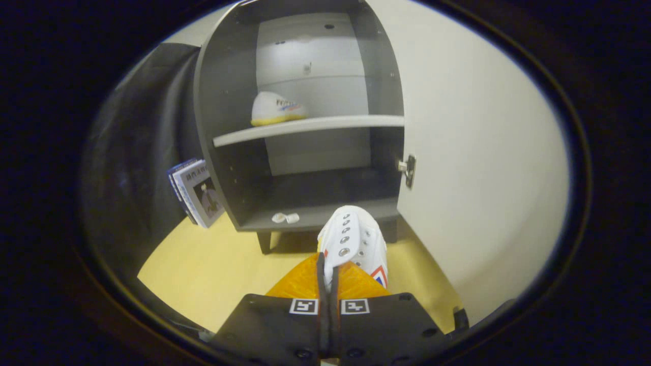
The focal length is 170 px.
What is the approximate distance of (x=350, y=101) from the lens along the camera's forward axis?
1.467 ft

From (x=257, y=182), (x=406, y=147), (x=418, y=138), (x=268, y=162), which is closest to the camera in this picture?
(x=418, y=138)

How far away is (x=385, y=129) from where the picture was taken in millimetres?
363

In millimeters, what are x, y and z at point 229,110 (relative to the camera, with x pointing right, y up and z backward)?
(-208, 190, -262)

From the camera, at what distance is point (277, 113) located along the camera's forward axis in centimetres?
25.6

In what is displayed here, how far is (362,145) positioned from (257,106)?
36.7cm

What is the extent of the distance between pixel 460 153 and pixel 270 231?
0.340 m

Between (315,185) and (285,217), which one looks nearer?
(285,217)

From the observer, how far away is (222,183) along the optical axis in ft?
0.842

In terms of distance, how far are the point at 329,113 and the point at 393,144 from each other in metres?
0.247

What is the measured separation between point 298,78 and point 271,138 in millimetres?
242

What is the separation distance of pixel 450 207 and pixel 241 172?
0.394 m

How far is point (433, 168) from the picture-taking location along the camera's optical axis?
0.644ft

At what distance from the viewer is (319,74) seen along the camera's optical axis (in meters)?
0.392

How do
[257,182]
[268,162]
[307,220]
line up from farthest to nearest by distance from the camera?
[268,162] > [257,182] > [307,220]

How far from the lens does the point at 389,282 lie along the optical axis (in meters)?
0.287

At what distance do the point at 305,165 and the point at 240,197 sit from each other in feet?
0.902

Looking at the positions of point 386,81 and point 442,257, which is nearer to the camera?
point 442,257

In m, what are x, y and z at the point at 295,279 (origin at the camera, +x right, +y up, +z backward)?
(-0.024, -0.072, -0.099)

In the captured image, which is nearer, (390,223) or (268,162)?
(390,223)

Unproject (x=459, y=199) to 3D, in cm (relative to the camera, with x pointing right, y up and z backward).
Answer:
(15.2, -1.3, -15.2)

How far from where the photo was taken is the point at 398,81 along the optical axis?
217 mm

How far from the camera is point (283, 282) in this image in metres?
0.094
